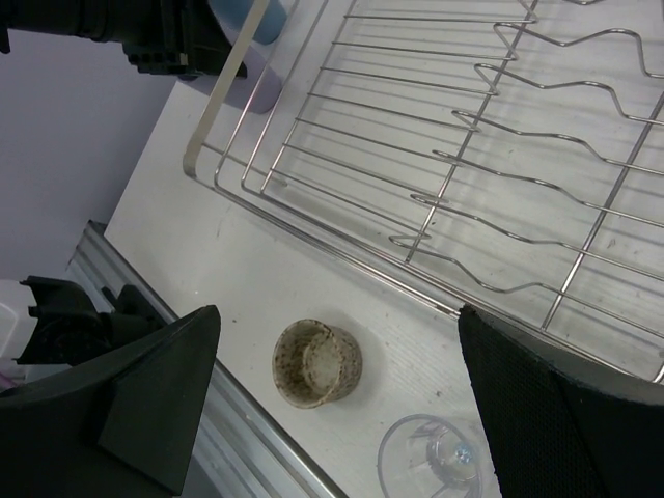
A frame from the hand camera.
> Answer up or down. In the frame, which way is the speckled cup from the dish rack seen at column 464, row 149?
down
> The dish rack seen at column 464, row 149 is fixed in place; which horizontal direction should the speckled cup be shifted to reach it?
right
